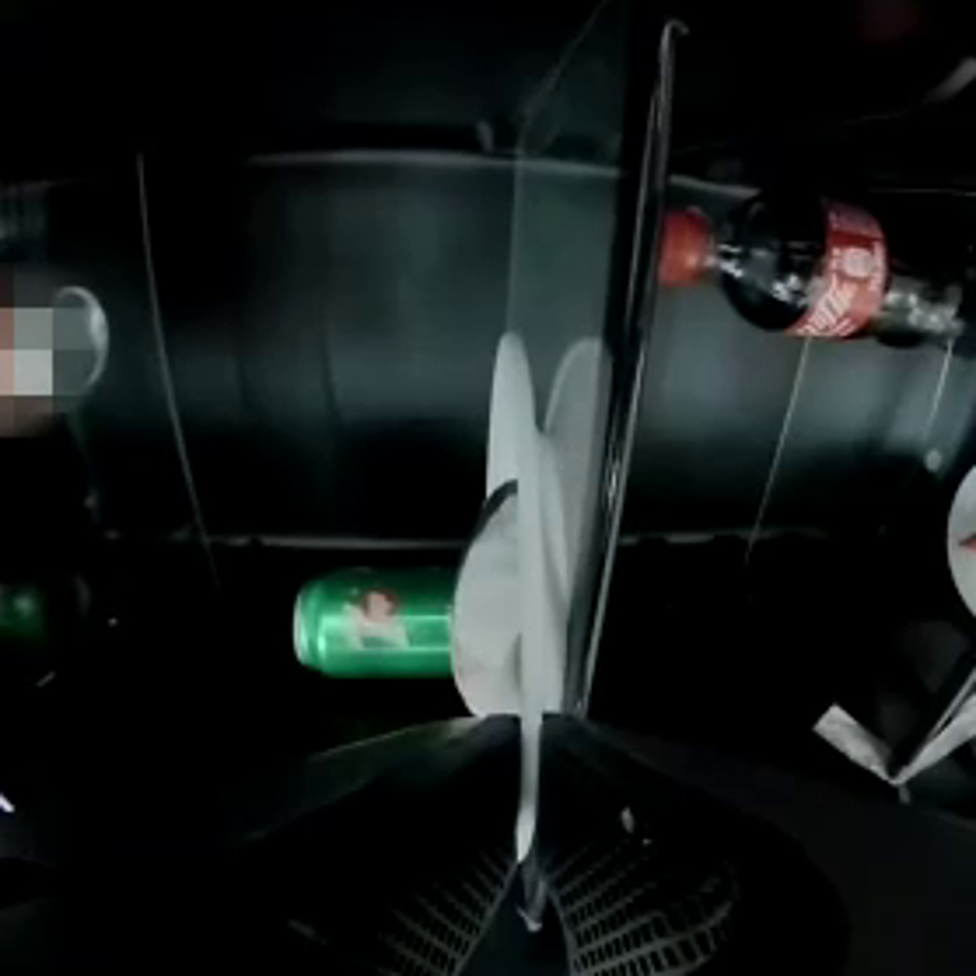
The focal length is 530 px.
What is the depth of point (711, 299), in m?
0.308
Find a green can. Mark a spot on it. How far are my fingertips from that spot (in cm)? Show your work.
Where the fingertips would meet: at (494, 714), depth ≈ 10.7 cm
Green can: at (358, 620), depth ≈ 26.2 cm
Ahead = object depth − fingertip depth = 26.2 − 10.7 = 15.5 cm
Right of the fingertips ≈ -8.1 cm
Down from the fingertips ≈ 2.7 cm
Distance = √(ahead² + right² + down²) = √(15.5² + (-8.1)² + 2.7²) = 17.7 cm
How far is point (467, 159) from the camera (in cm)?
26.6
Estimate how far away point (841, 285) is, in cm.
17.9
